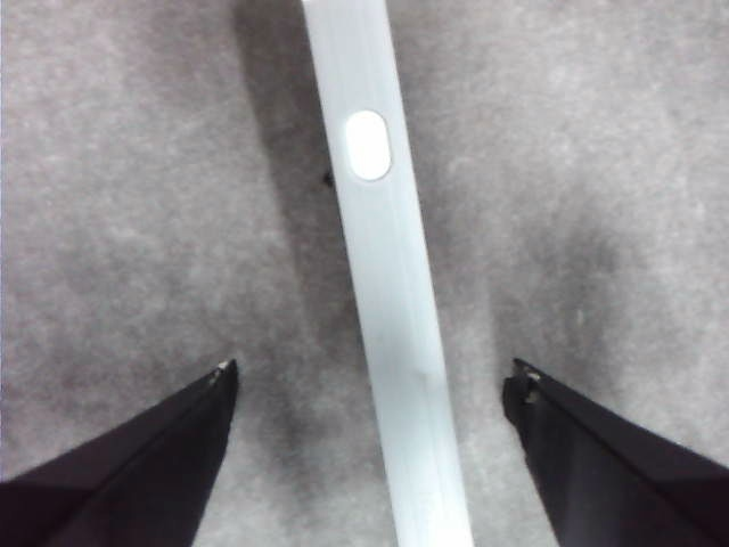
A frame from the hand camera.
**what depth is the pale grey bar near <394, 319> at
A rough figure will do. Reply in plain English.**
Depth: 125 mm.

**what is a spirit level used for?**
it's used to check whether a surface is perfectly horizontal or vertical.

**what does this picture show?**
a pale grey bar with an oval white spot near its upper end, lying across a mottled grey surface with two dark gripper fingers at the bottom corners.

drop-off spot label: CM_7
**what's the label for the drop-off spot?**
it's CM_7

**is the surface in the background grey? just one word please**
yes

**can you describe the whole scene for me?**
a long, pale strip runs from the top of the view down to the bottom, tilted slightly. it's over a speckled grey surface with some soft shadows. two dark gripper fingertips poke in from the lower left and lower right, one on each side of the strip.

